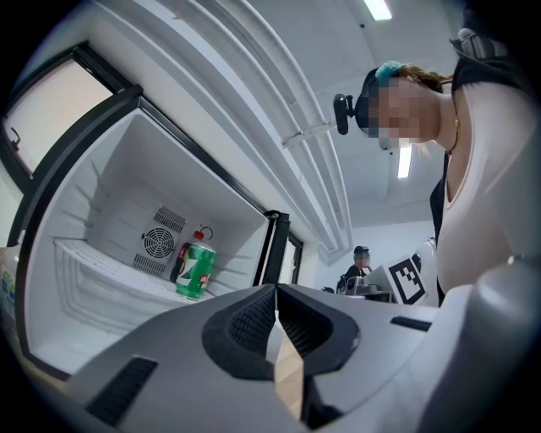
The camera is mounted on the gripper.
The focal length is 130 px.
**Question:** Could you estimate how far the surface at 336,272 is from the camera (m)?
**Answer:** 2.346 metres from the camera.

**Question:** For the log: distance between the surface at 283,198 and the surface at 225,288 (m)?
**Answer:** Just about 1.041 metres.

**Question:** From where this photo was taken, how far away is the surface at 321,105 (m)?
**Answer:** Somewhere near 1.397 metres.

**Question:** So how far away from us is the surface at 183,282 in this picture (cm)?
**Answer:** Looks like 20.7 centimetres.

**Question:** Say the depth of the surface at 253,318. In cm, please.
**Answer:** About 7.1 centimetres.

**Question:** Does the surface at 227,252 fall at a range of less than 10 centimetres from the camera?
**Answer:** No.

